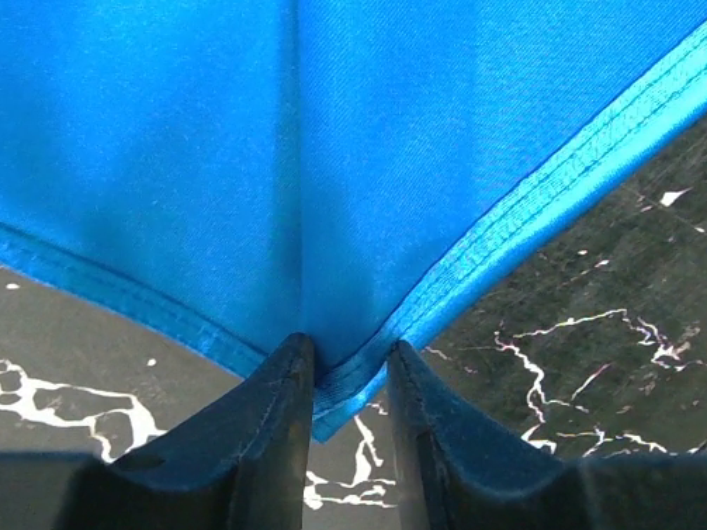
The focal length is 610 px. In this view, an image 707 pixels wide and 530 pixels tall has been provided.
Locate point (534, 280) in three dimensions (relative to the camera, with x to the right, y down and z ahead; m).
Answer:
(0.053, 0.005, 0.176)

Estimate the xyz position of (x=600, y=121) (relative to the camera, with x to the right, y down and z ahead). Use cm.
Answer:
(5.4, -3.1, 13.1)

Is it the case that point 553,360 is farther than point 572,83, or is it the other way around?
point 553,360

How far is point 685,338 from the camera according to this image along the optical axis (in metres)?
0.201

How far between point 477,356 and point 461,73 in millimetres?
95

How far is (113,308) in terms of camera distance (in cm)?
14.3

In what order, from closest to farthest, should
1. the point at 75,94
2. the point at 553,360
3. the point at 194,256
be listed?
the point at 75,94, the point at 194,256, the point at 553,360

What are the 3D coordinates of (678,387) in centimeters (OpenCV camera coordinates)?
(11.6, 4.4, 21.5)

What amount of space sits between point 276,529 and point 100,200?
0.266ft

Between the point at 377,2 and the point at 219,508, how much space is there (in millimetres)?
95

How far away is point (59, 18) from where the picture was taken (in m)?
0.113

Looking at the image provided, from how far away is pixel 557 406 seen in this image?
208 mm

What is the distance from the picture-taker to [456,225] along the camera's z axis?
5.46 inches

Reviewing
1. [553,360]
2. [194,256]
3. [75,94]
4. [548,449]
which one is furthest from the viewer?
[548,449]

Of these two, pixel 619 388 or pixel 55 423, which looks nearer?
pixel 55 423

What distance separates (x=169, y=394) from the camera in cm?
17.3

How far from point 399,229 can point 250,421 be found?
0.061 metres

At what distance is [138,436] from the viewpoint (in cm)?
17.9

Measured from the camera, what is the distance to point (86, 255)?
13.7 centimetres

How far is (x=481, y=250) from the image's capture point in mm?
140

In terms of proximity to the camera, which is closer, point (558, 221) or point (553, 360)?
point (558, 221)

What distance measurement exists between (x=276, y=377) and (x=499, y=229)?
0.061 m
